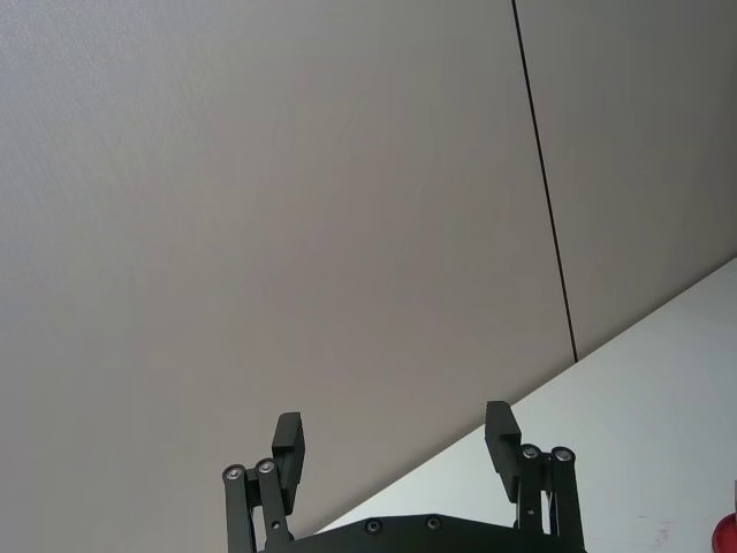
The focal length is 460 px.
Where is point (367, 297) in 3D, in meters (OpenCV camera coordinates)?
(0.000, 0.018, 0.416)

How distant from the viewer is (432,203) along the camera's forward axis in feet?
1.419

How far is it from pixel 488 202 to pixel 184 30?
309mm

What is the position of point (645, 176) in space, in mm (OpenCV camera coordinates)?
(360, -132, 582)

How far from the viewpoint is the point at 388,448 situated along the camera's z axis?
1.474 feet

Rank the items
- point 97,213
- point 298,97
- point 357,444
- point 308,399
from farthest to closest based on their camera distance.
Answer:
point 357,444 → point 308,399 → point 298,97 → point 97,213

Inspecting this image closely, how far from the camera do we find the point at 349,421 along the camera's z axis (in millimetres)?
424

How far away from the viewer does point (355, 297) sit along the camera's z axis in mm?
409

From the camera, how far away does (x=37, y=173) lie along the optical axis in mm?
288

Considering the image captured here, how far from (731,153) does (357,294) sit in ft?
2.118

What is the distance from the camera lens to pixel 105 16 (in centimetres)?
29.1

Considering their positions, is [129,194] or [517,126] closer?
[129,194]

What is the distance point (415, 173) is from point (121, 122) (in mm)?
240

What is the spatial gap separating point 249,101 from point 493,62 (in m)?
0.248

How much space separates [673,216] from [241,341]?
0.603 metres

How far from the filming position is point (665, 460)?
34.2 centimetres

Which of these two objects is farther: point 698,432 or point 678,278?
point 678,278

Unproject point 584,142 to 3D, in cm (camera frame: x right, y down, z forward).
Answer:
(25.0, -15.7, 51.9)

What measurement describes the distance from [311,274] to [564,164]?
322 millimetres

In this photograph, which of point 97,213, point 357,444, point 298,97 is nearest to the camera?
point 97,213

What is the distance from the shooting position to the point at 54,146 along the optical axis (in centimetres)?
29.0

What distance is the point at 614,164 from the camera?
54.9 cm

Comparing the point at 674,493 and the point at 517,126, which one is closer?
the point at 674,493
